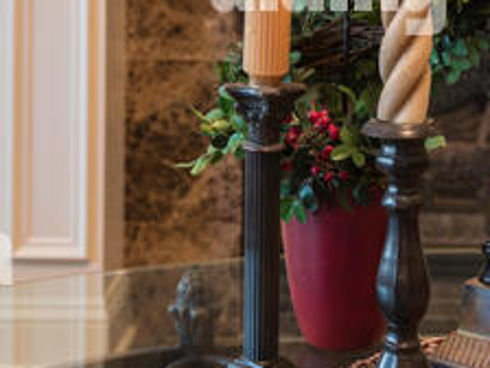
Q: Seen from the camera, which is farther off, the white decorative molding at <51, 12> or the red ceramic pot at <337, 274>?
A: the white decorative molding
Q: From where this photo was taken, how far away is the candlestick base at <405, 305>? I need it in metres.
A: 1.155m
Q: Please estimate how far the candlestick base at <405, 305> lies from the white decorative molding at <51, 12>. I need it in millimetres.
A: 1137mm
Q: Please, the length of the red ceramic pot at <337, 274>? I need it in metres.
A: 0.116m
